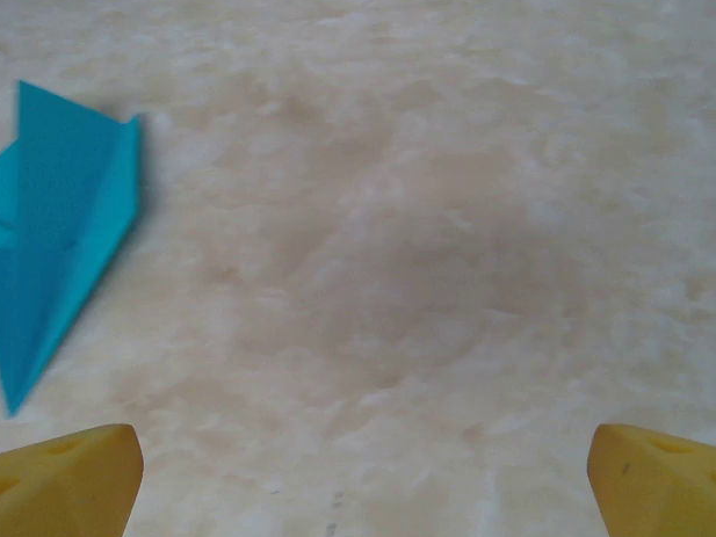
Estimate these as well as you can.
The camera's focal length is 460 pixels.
Range to the paper plane seen at column 56, row 224 in millimetres? Roughly is fine.

286

Find the distance between pixel column 71, row 256 and the camera. In millimetres, please. Roughly is fine.

285

Say how far pixel column 71, row 256 is from the paper plane seen at column 56, row 224. In millimetres, please. Roughly is fine.

23

Is pixel column 558, row 437 or is pixel column 316, row 274 the farther one from the camera?

pixel column 316, row 274

Along the viewing direction, how far away is pixel column 253, row 385 in millimetres? Roughly is fine.

251

Range to pixel column 543, row 50 in millimetres? Roughly is fine.

330

Quick check: how far is pixel column 431, row 157 from pixel column 543, row 50 in millimetres? Roughly is fine.

125

Tell me the distance from the viewpoint to pixel column 456, row 194. In millimetres, please. Roughly is fine.

288

